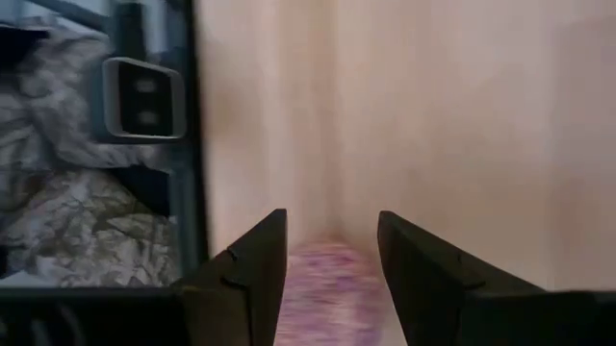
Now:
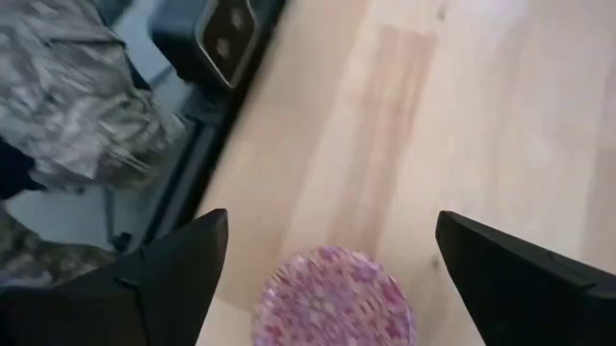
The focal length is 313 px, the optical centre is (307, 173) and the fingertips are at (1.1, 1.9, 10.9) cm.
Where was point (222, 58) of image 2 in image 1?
[151, 125]
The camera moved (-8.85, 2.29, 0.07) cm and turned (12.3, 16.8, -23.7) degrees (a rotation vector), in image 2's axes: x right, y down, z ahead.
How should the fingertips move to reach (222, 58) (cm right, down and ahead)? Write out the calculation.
In image 1: (151, 125)
Lens distortion: small
With the camera's turn undone = (151, 125) rotated by (-12.3, -16.8, 23.7) degrees = (51, 99)
Disparity in x = 51 − 222 = -171 px
Pixels from centre = 51 − 307 = -256 px
Depth = (focal length × move right − pixels from centre × move ahead) ÷ disparity = (313 × (-8.85) − (-256) × 0.07) ÷ (-171) = (-2770.05 − (-17.92)) ÷ (-171) = -2752.13 ÷ (-171) = 16.1 cm
Right of the camera = (x − centre x) × depth ÷ focal length = (222 − 307) × 16.1 ÷ 313 = -4.4 cm
Down from the camera = (y − centre y) × depth ÷ focal length = (58 − 173) × 16.1 ÷ 313 = -5.9 cm
From the fingertips = (right, down, depth) − fingertips = (-4.4, -5.9, 16.1) − (1.1, 1.9, 10.9) = (-5.5, -7.8, 5.2) cm
Is that point where the fingertips would close? no
